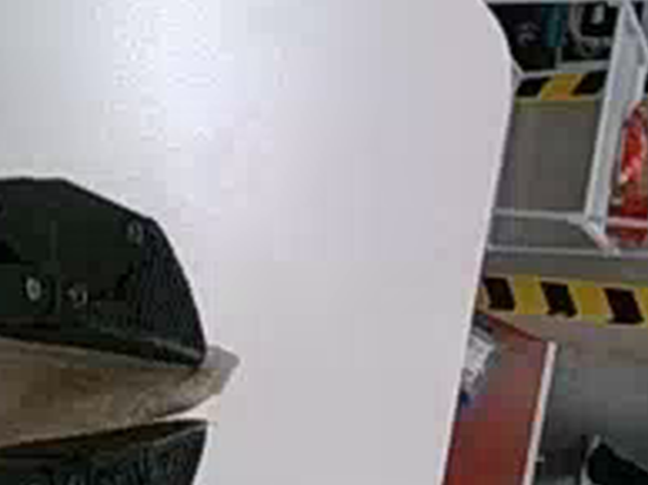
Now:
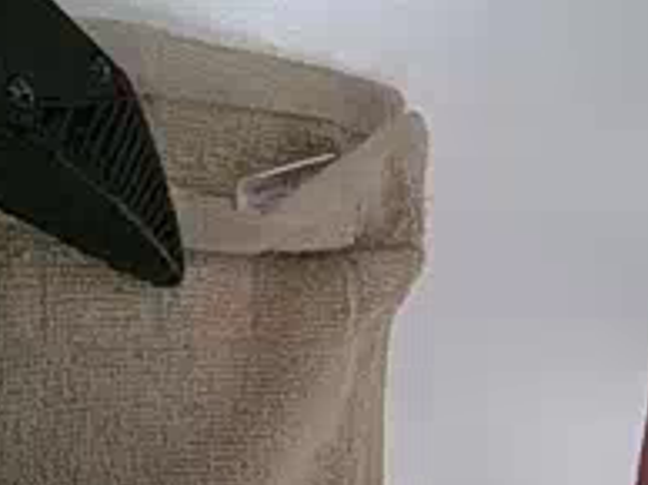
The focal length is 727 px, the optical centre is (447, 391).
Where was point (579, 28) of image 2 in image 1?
[343, 300]
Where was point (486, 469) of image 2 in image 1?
out of view
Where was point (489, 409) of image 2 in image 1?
out of view
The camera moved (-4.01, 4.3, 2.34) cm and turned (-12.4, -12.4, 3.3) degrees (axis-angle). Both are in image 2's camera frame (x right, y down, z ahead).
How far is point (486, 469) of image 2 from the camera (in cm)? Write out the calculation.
Same point in image 1: out of view, so can't triangulate
Depth by eye ≈ 35.2 cm
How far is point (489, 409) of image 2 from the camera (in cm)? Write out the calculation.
Same point in image 1: out of view, so can't triangulate
Depth by eye ≈ 34.6 cm
